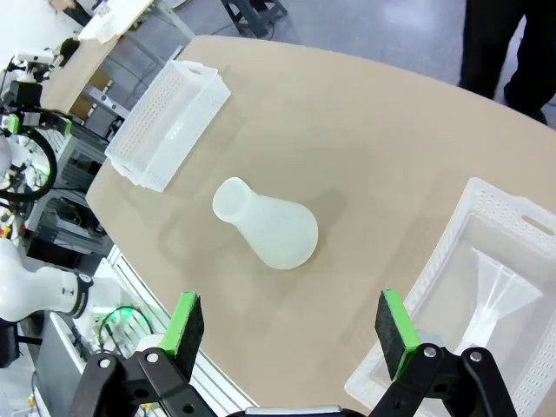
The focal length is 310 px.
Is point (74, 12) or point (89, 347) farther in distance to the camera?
point (74, 12)

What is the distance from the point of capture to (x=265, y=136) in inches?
22.46

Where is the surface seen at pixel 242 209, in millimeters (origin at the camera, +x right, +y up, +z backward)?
(-40, 3, -331)

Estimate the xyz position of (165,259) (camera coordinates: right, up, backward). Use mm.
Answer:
(-224, -91, -581)

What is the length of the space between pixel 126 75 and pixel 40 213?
5.906 feet

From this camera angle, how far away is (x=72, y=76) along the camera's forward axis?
4.526 feet

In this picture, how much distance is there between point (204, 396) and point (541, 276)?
0.671 m

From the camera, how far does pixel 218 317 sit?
490mm

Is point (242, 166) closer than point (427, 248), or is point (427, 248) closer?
point (427, 248)

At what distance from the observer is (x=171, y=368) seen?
8.5 cm

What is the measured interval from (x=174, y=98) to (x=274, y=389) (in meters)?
0.694

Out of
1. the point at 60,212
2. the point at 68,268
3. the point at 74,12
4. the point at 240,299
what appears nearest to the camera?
the point at 240,299

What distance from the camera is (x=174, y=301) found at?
53.9 cm

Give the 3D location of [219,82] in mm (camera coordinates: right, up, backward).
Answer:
(-127, 271, -607)

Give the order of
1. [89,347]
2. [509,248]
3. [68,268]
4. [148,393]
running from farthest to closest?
[68,268]
[89,347]
[509,248]
[148,393]

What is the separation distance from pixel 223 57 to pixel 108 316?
2.451 feet

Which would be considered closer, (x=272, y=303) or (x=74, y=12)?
(x=272, y=303)

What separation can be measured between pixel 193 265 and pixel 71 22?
3.621 metres

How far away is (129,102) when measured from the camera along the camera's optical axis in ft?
7.700

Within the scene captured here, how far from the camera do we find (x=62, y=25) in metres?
2.385

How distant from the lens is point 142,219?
64.9 centimetres

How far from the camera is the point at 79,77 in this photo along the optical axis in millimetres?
1284

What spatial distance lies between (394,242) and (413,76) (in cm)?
29.6
